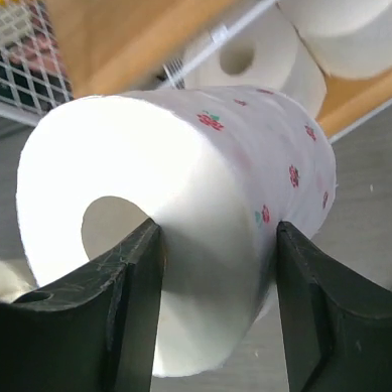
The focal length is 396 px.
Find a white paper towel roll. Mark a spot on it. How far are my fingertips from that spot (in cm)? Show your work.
Where the fingertips would meet: pixel (220, 229), depth ≈ 14.9 cm
White paper towel roll: pixel (206, 203), depth ≈ 12.0 cm
Ahead = object depth - fingertip depth = 12.0 - 14.9 = -2.9 cm
Right of the fingertips ≈ -0.4 cm
Down from the fingertips ≈ -1.2 cm
Distance = sqrt(ahead^2 + right^2 + down^2) = sqrt((-2.9)^2 + (-0.4)^2 + (-1.2)^2) = 3.2 cm
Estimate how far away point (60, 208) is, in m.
0.146
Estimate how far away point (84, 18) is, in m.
0.248
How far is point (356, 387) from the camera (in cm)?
6.2
